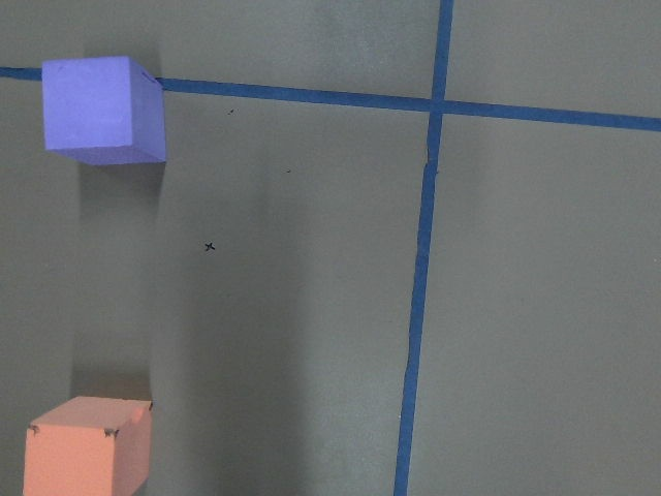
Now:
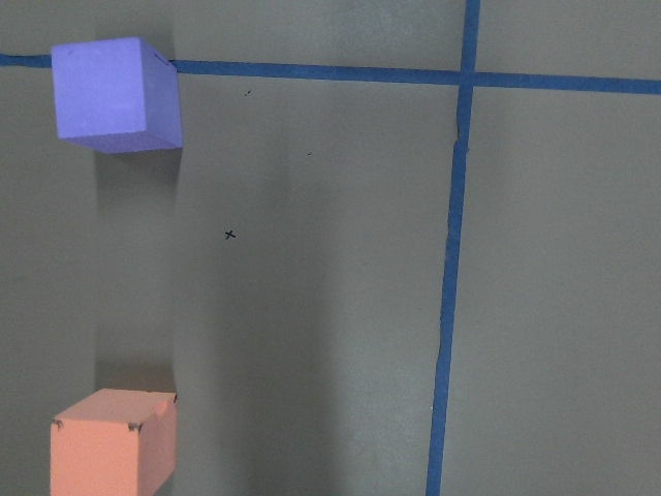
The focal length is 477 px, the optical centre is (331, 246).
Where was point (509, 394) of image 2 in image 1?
[473, 404]
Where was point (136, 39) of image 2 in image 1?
[126, 58]
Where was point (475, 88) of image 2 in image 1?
[445, 115]
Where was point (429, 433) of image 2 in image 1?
[396, 441]
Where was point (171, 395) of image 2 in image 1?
[147, 402]
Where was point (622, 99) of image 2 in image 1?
[579, 130]
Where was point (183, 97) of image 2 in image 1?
[168, 114]
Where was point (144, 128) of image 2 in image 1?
[130, 143]
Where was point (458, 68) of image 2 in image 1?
[429, 96]
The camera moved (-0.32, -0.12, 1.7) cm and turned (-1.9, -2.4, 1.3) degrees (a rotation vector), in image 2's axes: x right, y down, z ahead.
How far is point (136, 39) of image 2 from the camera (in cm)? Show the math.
Same point in image 1: (126, 58)
Lens distortion: small
With the camera's turn undone = (126, 58) rotated by (1.9, 2.4, -1.3) degrees = (142, 47)
Shift in y = 47 - 39 = 8 px, too small to triangulate
Estimated depth ≈ 30.0 cm
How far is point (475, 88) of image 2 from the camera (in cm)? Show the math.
Same point in image 1: (445, 115)
Lens distortion: small
With the camera's turn undone = (445, 115) rotated by (1.9, 2.4, -1.3) degrees = (464, 93)
Shift in x = 464 - 475 = -11 px
Pixels from centre = 464 - 331 = 133 px
Depth = (focal length * move right - pixels from centre * move ahead) / shift = (477 * (-0.32) - 133 * 1.7) / (-11) = (-152.64 - 226.1) / (-11) = -378.74 / (-11) = 34.4 cm
